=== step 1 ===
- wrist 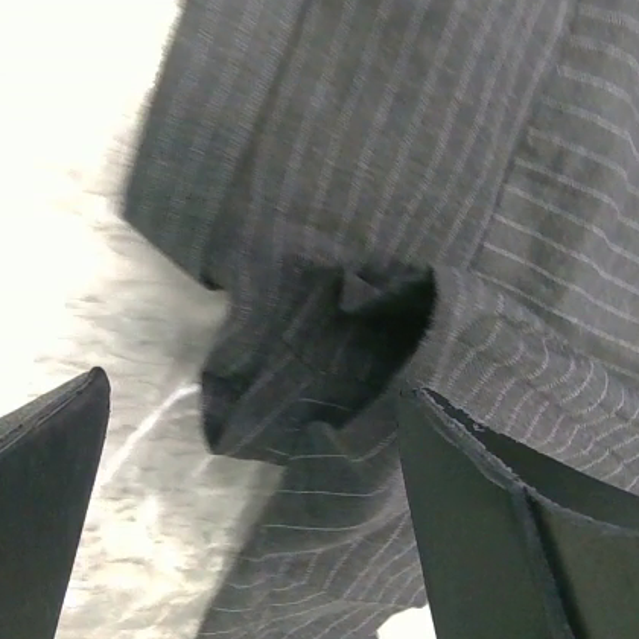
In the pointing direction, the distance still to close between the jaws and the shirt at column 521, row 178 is 4.1 inches.
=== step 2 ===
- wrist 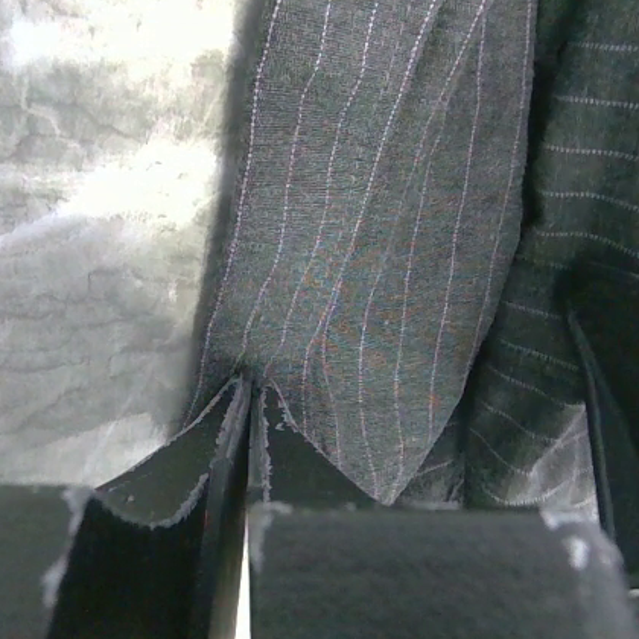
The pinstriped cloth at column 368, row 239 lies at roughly 5.7 inches from the camera.
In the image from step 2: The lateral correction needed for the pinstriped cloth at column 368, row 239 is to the right.
